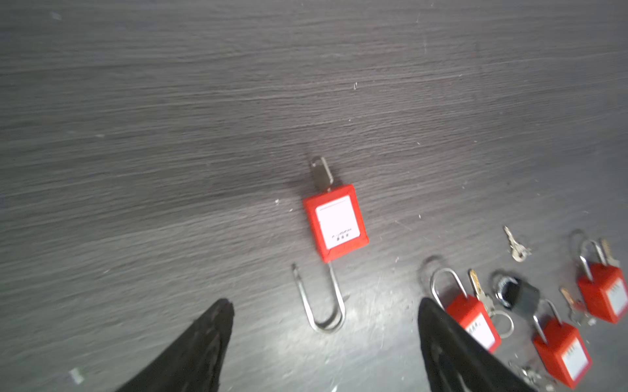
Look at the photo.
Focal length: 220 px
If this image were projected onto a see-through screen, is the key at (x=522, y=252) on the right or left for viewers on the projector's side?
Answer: right
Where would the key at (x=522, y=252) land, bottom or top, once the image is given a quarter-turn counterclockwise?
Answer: top
